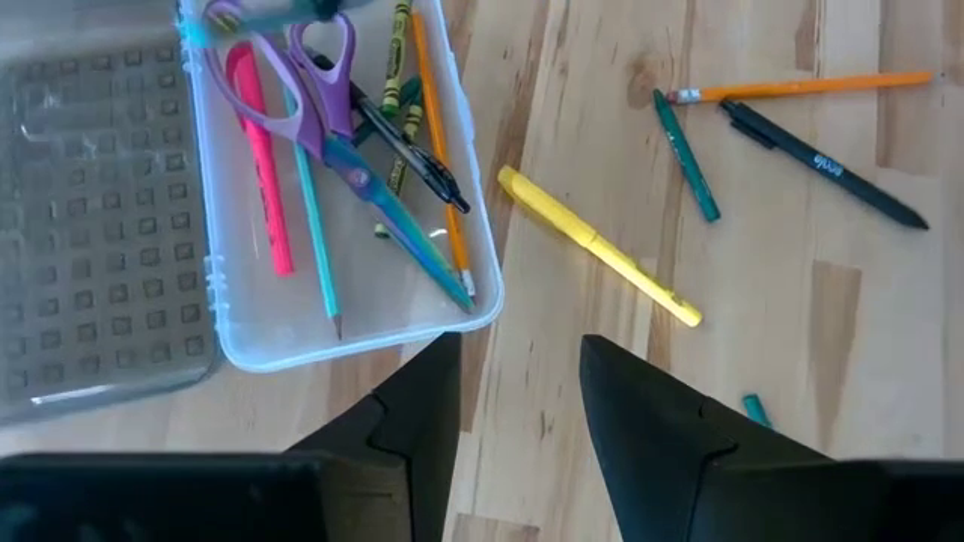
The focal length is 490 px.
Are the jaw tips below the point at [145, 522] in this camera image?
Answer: No.
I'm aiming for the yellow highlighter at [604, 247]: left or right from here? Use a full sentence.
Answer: To grasp the yellow highlighter at [604, 247], the jaws have to slide right.
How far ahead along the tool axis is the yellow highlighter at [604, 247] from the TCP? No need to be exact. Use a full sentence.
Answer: In the pointing direction, the distance still to close between the jaws and the yellow highlighter at [604, 247] is 16 centimeters.
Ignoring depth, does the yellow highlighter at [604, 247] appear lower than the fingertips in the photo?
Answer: No.
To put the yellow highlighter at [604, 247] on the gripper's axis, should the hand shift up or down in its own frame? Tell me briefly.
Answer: Shift down.
